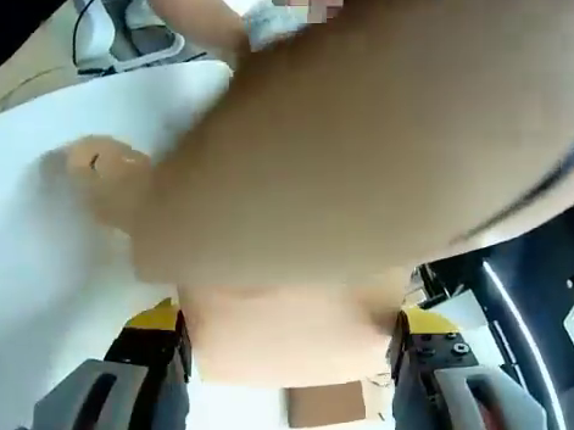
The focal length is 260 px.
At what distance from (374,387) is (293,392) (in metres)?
0.09

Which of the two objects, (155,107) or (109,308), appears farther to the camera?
(155,107)

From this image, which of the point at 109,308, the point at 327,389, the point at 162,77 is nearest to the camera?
the point at 109,308

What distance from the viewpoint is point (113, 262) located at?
0.439 feet

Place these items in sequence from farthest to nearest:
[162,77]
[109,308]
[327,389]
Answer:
1. [162,77]
2. [327,389]
3. [109,308]

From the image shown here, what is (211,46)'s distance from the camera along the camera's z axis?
249 millimetres

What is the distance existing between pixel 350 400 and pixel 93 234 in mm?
262

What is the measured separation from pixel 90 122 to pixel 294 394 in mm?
325

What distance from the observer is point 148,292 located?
0.15 metres

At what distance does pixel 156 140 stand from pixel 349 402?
32.0cm

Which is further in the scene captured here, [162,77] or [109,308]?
[162,77]

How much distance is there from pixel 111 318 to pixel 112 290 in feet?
0.06

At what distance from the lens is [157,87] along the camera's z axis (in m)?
0.24

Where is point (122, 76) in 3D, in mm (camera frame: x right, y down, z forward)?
(-164, -132, 187)

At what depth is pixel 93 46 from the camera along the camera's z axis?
0.845 ft

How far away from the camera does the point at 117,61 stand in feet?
1.83

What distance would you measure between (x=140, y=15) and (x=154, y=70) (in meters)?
0.58

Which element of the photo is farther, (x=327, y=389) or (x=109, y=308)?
(x=327, y=389)

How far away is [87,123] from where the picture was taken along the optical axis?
139 millimetres

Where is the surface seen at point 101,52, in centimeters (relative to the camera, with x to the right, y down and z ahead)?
(-32.6, -26.9, 28.9)

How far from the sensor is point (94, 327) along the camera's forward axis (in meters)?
0.10

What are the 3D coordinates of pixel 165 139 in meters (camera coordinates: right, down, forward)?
(-0.124, -0.074, 0.232)

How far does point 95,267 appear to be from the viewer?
0.12 metres
